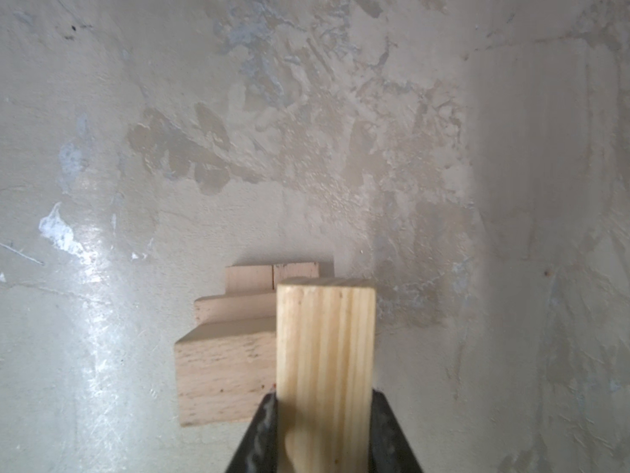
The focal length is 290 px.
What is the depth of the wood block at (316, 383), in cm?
8.5
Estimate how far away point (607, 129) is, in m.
0.199
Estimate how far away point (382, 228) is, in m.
0.176
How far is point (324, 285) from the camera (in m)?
0.085
